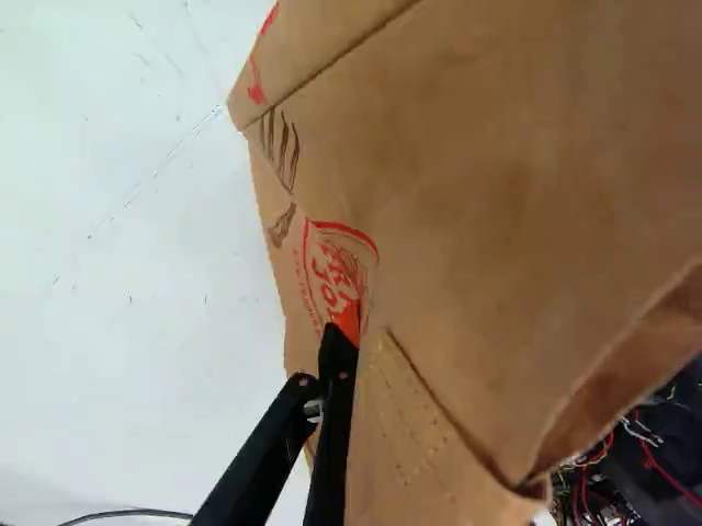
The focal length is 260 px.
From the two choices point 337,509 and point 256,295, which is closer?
point 337,509

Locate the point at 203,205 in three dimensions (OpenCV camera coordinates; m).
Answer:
(-0.186, -0.080, 0.307)

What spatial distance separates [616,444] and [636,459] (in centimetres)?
2.8

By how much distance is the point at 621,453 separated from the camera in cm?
38.1

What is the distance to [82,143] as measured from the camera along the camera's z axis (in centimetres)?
26.5

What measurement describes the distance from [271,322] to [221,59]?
12.38 inches

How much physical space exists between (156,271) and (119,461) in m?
0.445

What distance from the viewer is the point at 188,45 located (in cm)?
24.3

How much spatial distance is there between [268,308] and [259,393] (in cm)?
17.8

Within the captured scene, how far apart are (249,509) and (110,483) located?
73.5 cm

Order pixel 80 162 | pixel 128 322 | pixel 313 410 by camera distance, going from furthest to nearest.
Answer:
pixel 128 322, pixel 80 162, pixel 313 410

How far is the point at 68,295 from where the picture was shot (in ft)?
1.094

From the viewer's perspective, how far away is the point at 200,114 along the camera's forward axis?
0.268 m

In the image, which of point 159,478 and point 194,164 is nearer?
point 194,164

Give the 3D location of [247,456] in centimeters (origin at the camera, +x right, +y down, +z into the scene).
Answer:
(-4.1, 6.6, 9.4)

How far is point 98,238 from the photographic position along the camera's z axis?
0.308m

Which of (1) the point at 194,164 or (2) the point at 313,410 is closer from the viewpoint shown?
(2) the point at 313,410

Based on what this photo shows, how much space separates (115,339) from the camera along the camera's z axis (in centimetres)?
37.0

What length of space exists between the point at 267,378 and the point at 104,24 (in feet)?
1.524

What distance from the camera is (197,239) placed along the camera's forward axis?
324 mm

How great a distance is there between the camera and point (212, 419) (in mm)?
464

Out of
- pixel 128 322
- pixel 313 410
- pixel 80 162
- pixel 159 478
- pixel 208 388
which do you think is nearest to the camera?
pixel 313 410

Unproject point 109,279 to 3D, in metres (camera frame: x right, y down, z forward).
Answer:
(-0.325, 0.008, 0.331)
